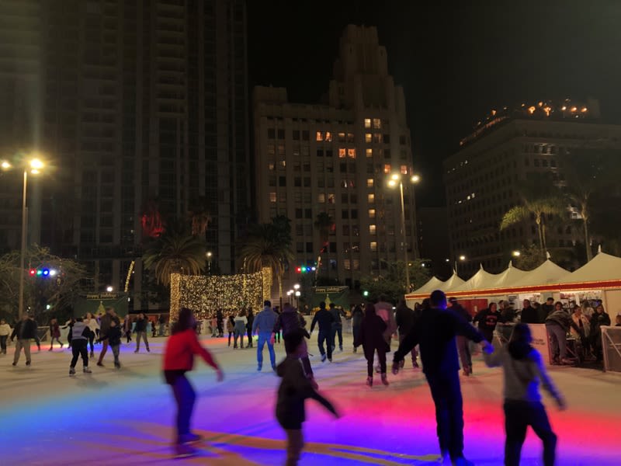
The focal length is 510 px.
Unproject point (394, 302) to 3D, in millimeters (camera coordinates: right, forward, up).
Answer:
(8112, 48688, -6692)

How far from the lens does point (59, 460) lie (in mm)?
5559

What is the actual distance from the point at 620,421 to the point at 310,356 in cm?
1106

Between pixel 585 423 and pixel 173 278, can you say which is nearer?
pixel 585 423

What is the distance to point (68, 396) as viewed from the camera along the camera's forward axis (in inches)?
400

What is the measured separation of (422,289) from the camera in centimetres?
3052

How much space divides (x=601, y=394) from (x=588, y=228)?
33.9 m

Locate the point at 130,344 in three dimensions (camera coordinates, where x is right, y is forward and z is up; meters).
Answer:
(-9.98, 27.95, -6.16)

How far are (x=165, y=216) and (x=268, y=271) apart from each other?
47972mm

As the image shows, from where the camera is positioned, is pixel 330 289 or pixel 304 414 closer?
pixel 304 414

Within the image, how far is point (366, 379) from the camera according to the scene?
1114cm

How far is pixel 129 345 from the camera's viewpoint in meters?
27.2

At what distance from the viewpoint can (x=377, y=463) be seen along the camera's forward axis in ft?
16.7

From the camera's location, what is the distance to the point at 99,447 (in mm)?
6129

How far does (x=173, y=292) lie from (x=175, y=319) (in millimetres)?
3480

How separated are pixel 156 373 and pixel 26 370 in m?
5.19

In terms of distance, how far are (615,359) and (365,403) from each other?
6.51 meters

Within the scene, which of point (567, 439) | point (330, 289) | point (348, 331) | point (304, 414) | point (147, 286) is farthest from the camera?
point (147, 286)

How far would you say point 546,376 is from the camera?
14.6 ft

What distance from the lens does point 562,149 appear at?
4778 cm

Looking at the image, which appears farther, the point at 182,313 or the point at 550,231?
the point at 550,231

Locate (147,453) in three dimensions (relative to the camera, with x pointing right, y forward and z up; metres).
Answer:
(-1.88, 5.80, -2.53)

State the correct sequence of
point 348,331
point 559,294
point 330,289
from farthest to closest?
point 330,289 > point 348,331 > point 559,294
